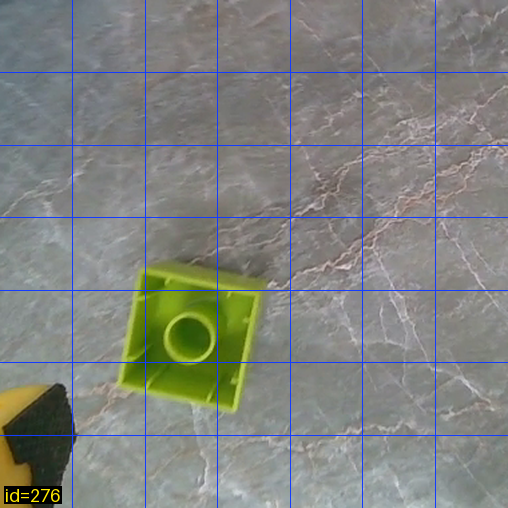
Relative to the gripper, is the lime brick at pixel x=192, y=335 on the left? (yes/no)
yes
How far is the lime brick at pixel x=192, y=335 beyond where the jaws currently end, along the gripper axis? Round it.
5 cm ahead.
